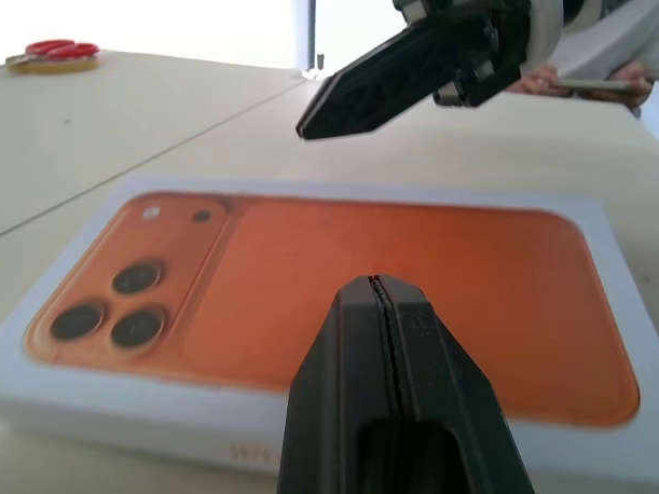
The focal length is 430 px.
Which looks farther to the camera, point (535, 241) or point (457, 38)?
point (457, 38)

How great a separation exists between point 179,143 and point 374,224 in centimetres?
26.9

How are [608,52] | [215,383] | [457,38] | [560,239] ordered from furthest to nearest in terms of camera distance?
[608,52] > [457,38] > [560,239] > [215,383]

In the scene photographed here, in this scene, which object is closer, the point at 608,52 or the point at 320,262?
the point at 320,262

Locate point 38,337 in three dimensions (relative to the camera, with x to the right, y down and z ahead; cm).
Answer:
(-7.9, 2.4, 11.4)

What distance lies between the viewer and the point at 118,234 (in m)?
0.143

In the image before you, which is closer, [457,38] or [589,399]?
[589,399]

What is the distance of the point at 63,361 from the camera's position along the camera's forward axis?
107 mm

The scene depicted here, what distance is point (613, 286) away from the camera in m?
0.119

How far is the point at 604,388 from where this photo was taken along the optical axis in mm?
94

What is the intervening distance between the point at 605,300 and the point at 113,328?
133 millimetres

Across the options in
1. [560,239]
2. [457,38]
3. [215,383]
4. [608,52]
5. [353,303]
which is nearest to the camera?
[353,303]

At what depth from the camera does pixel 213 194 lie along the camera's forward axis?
6.13 inches

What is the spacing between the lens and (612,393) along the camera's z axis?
93 millimetres

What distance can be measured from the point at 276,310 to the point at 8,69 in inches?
26.81

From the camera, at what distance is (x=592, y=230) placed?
13.7cm

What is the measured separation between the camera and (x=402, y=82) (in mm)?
174

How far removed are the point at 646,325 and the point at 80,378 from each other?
14.6cm

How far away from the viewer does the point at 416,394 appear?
60 millimetres

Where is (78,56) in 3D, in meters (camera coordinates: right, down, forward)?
(-0.355, -0.270, 0.599)

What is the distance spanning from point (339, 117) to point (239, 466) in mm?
134

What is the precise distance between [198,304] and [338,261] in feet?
0.134

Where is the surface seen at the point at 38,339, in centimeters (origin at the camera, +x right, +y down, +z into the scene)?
(-7.8, 2.5, 11.3)
